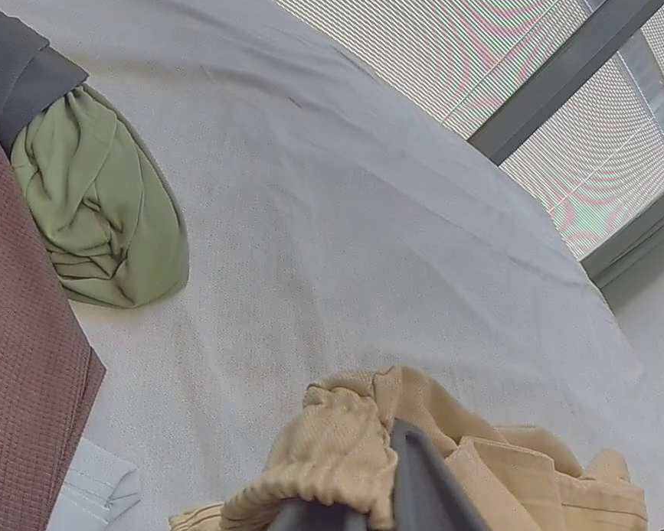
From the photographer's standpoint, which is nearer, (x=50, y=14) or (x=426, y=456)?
(x=426, y=456)

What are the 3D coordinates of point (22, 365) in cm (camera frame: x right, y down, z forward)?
(-12.5, 4.3, 13.9)

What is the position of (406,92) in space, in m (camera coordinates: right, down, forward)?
(0.253, -0.598, 1.278)

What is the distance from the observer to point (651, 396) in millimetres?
799

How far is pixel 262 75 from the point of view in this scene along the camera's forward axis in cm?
50.0

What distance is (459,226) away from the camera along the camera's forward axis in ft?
2.054

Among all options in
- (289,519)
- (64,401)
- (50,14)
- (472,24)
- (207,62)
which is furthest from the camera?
(472,24)

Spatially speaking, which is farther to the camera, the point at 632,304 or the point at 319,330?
the point at 632,304

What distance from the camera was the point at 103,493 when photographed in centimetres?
14.3

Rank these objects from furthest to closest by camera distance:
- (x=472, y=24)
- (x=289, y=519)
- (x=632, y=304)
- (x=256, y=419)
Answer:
(x=632, y=304) > (x=472, y=24) > (x=256, y=419) > (x=289, y=519)

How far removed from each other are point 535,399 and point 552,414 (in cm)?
3.4

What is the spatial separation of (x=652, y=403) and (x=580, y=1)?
1.325 m

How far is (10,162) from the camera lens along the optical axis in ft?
0.568

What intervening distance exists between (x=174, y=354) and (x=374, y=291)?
0.197 meters

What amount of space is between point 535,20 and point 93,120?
144.6cm

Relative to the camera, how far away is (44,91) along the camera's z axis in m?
0.193

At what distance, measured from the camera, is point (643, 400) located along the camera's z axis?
723 millimetres

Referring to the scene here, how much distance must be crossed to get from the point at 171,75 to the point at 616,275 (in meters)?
2.139

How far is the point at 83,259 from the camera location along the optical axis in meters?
0.193

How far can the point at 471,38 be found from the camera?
3.746 ft

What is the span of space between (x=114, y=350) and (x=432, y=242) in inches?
16.34

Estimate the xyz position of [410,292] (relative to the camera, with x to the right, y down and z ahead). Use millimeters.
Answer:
(80, 28, 402)
